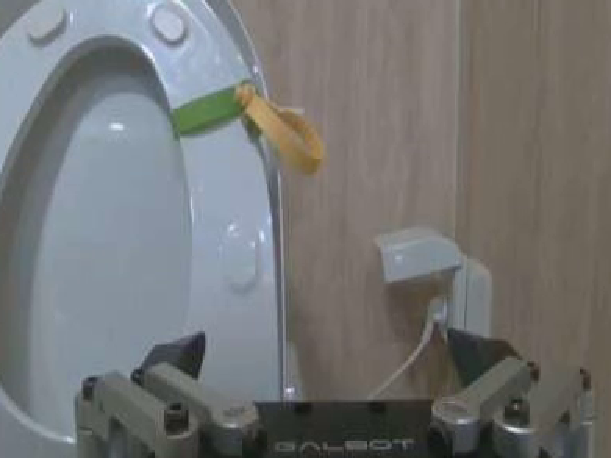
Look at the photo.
Prompt: Estimate how far from the lens the upright lid @ (71, 232) is. A rough figure will do. Tell me briefly.
Response: It's about 0.55 m away.

Prompt: How far does the upright lid @ (71, 232) sit from the spot at (121, 52)? A rough figure will do. Tell me briefly.
Response: Roughly 0.16 m.

Prompt: From the camera's point of view, is the spot at (102, 78) or the spot at (402, 178) farther away? Tell me briefly.
Response: The more distant is the spot at (402, 178).

Prompt: closer one? the spot at (358, 130) / the spot at (121, 52)
Tell me briefly.
Response: That would be the spot at (121, 52).

Prompt: Calculate the distance from the spot at (474, 27) to the spot at (402, 178). A rough figure will do. Tell me briefly.
Response: I get 0.23 m.

Prompt: What distance is the spot at (443, 272) from the camera at? A rough figure will do. Tell me briefly.
Response: Maybe 0.80 m.

Prompt: How far away from the viewer does the spot at (42, 249) sit? A rough figure will do. Tell me briefly.
Response: Roughly 0.54 m.

